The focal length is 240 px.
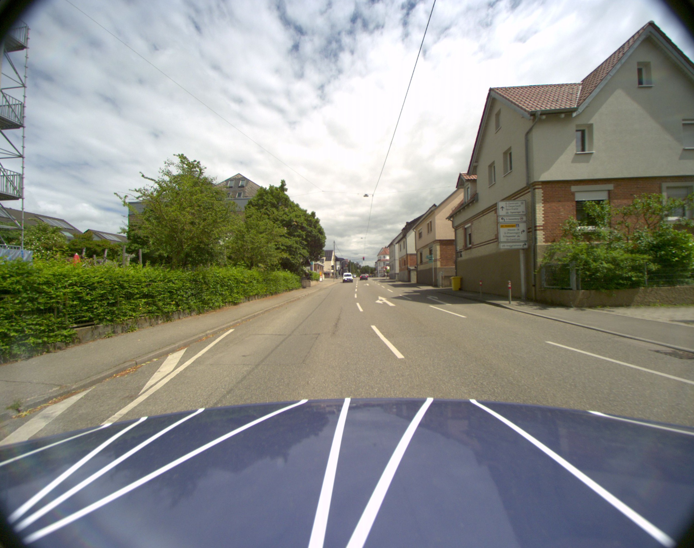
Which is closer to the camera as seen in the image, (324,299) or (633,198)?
(633,198)

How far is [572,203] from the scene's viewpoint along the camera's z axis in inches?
419

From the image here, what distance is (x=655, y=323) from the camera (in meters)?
6.51

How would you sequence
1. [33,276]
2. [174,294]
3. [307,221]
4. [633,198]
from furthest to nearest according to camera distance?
[307,221]
[633,198]
[174,294]
[33,276]

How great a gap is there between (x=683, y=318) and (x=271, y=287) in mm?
17722

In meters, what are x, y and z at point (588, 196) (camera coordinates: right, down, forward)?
(10.54, -3.54, 10.69)

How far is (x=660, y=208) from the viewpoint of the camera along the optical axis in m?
9.10

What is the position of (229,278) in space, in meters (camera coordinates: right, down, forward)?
(-5.42, 0.09, 11.15)

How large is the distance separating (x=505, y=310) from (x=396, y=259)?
147 ft

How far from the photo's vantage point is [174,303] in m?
8.03

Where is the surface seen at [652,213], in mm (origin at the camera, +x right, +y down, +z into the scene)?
(11853, -2477, 9507)

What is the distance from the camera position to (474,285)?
16.6 meters

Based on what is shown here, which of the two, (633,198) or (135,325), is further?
(633,198)

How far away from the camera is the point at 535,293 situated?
10.8 metres

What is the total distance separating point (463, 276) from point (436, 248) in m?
7.22

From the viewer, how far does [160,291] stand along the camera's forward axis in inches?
292

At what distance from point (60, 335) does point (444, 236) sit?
83.7 ft

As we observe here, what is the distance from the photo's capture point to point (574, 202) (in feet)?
34.9

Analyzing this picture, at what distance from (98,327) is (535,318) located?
12296mm

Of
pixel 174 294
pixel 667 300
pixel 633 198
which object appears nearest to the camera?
pixel 174 294

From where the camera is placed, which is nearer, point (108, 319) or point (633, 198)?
point (108, 319)

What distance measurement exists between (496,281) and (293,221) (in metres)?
16.6

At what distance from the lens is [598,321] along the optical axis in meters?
7.10
